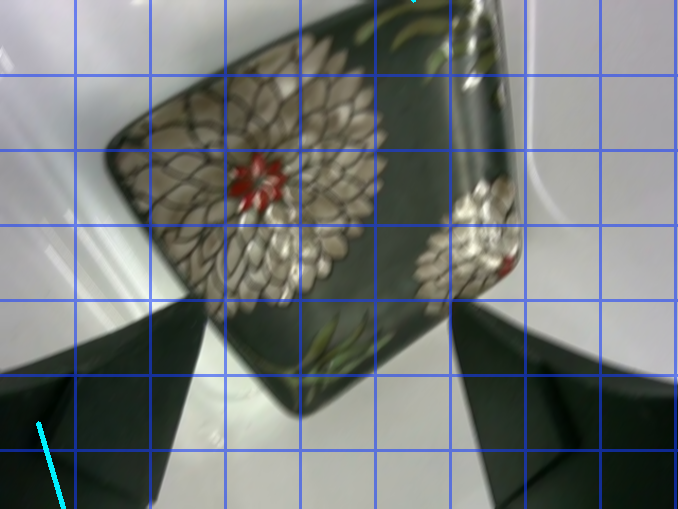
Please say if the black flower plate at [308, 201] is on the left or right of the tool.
left

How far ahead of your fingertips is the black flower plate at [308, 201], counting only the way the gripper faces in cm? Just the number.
7.5

